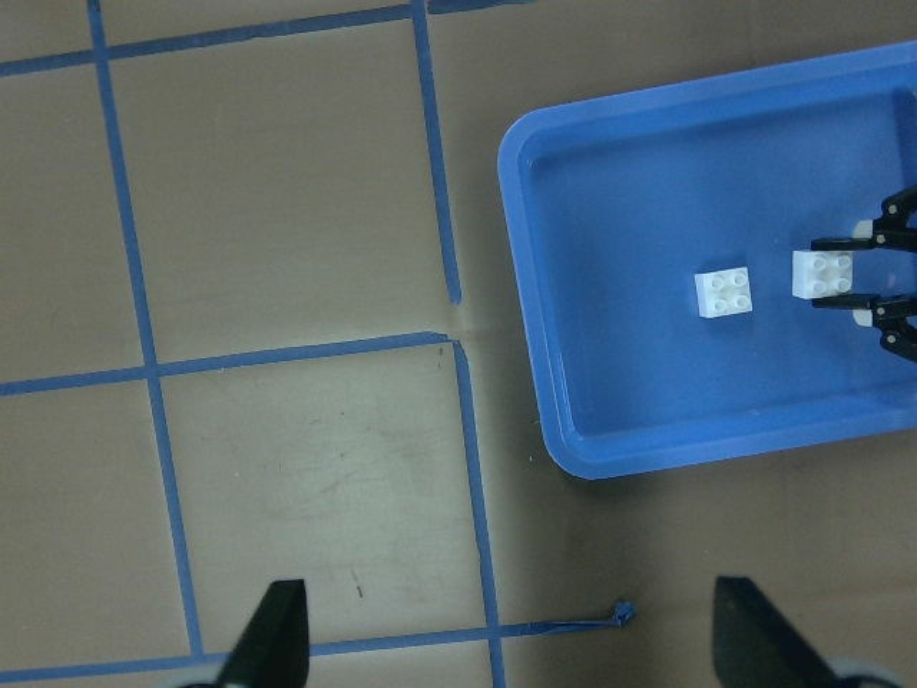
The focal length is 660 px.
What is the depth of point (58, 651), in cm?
54.2
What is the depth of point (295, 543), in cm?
52.7
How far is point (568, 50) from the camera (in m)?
0.486
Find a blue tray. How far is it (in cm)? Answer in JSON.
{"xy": [635, 192], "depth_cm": 49.3}
